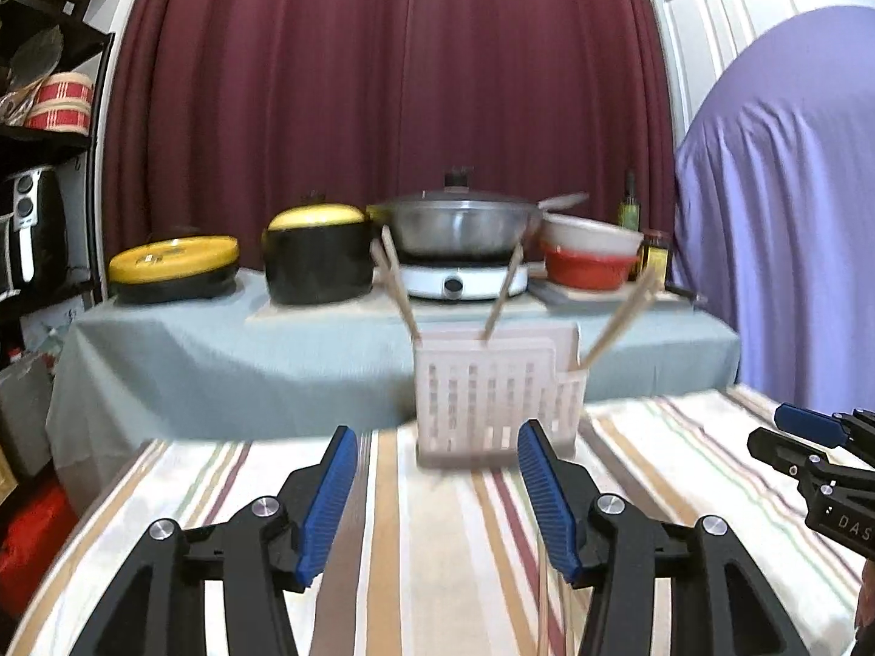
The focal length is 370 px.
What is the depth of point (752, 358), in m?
0.590
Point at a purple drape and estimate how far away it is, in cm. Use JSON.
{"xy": [348, 64], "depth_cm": 80.7}
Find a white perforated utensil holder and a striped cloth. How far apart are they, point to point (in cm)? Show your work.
White perforated utensil holder: at (477, 391), depth ≈ 36.2 cm
Striped cloth: at (439, 610), depth ≈ 22.0 cm
Difference across the image ≈ 15.2 cm
Depth difference = 36.2 - 22.0 = 14.2 cm
Straight-line distance = √(difference across the image² + depth difference²) = √(15.2² + 14.2²) = 20.8 cm
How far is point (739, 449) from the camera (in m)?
0.358
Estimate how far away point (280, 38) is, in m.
0.743
